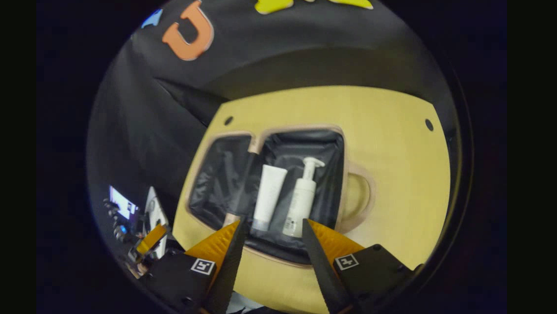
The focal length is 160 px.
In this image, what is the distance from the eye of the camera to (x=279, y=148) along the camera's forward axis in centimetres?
39.7

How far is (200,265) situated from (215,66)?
60.0 centimetres

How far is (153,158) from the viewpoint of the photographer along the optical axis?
0.733 m

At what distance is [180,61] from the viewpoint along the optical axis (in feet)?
1.229

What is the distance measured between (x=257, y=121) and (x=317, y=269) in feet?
1.599

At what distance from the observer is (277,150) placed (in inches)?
15.65

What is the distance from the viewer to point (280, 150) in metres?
0.395

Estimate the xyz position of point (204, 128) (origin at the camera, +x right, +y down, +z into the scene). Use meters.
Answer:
(-0.345, -0.159, 0.693)

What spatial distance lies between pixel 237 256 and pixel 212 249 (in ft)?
0.069

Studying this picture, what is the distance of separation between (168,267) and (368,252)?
12.0 centimetres

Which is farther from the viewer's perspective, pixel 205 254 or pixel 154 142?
pixel 154 142

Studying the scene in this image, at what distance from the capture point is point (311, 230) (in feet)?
0.398

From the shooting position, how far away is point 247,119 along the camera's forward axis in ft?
1.732

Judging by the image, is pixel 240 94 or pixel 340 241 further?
pixel 240 94

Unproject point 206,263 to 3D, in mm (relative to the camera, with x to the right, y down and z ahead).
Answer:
(-41, 67, 65)

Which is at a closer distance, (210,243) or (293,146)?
(210,243)

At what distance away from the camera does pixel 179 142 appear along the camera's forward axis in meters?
0.713
